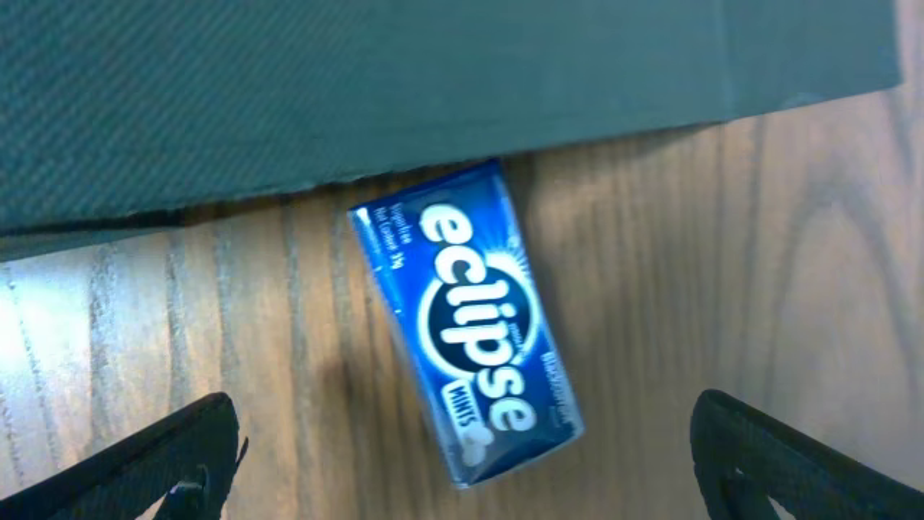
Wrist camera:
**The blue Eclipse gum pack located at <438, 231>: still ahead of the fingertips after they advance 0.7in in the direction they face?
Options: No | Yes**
Yes

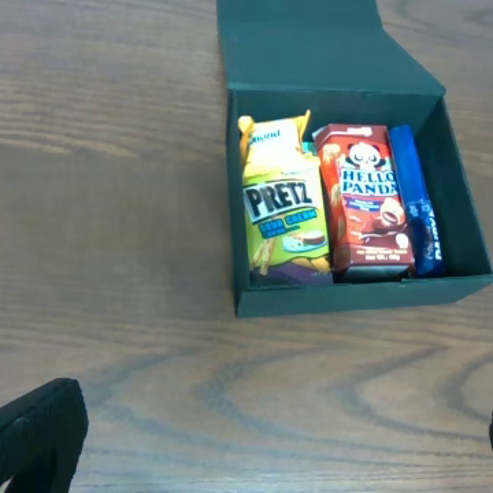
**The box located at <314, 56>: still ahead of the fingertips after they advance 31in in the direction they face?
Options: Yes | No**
No

